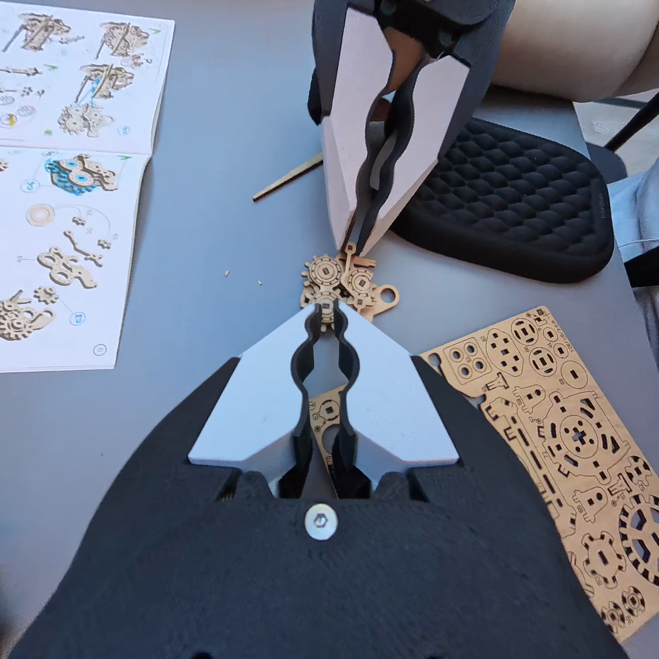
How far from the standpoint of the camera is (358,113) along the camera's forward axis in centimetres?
13.4

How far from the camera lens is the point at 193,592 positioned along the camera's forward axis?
0.042 meters

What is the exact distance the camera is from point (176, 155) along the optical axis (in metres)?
0.200

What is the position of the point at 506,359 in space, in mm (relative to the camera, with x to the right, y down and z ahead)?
(114, 19, 178)

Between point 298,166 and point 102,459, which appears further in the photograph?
point 298,166

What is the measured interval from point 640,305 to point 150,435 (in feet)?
1.092

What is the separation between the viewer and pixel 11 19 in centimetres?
22.0

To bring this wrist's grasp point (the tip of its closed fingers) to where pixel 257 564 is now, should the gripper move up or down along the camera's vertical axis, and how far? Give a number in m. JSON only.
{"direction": "down", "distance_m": 0.053}

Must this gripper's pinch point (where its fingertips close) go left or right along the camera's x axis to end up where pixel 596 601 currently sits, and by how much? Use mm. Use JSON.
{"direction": "right", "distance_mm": 137}

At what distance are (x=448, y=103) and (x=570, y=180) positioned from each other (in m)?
0.147

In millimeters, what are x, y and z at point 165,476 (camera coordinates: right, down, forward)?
(-36, 33, 61)

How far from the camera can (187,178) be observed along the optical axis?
0.195 metres

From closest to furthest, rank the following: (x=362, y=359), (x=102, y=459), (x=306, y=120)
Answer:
1. (x=362, y=359)
2. (x=102, y=459)
3. (x=306, y=120)

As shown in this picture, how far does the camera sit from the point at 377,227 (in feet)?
0.508

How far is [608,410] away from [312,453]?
18.8 centimetres

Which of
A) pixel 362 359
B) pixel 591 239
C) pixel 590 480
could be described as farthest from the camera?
pixel 591 239

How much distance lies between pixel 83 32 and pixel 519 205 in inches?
14.64

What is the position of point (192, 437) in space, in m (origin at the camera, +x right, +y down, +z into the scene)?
(-0.034, 0.027, 0.069)

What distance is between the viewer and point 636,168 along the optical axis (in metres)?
1.407

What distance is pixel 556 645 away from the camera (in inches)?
1.48

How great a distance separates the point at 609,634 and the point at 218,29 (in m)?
0.400

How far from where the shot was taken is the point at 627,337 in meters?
0.195

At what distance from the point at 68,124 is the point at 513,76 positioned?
36.9cm

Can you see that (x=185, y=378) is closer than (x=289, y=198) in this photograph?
Yes

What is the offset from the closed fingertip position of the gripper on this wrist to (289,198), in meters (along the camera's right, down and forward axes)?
(-0.028, -0.080, 0.047)

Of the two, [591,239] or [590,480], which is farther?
[591,239]

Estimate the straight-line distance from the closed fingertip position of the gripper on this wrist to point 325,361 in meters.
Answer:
0.036
